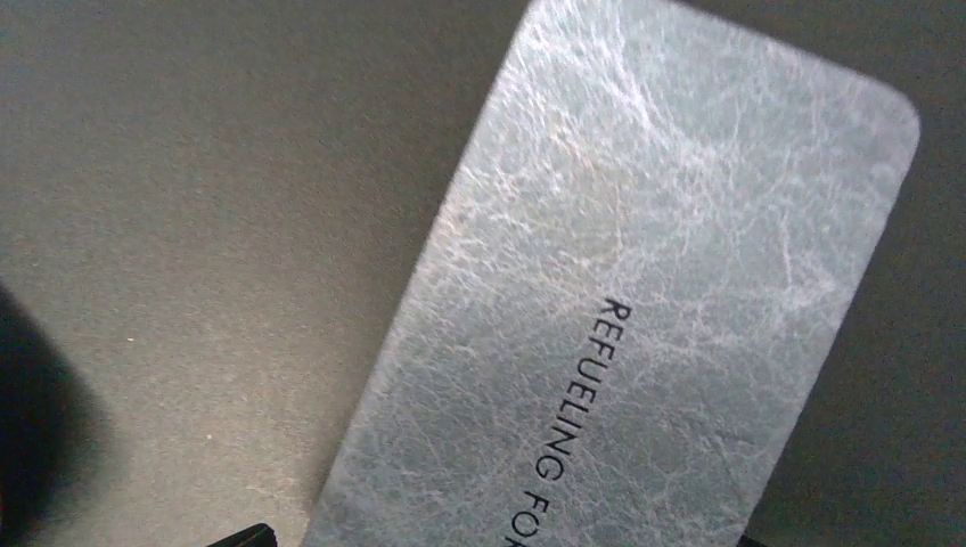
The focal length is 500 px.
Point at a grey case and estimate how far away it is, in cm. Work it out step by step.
Location: (658, 227)
Endpoints: (426, 245), (803, 403)
Size in the image = √((803 − 426)² + (403 − 245)²) = 409 px
Actual size ≈ 6.4 cm
Depth = focal length × actual size / size in the image = 500 × 6.4 / 409 = 7.8 cm
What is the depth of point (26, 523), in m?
0.127
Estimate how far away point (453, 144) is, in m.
0.114
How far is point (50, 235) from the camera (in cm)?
12.5
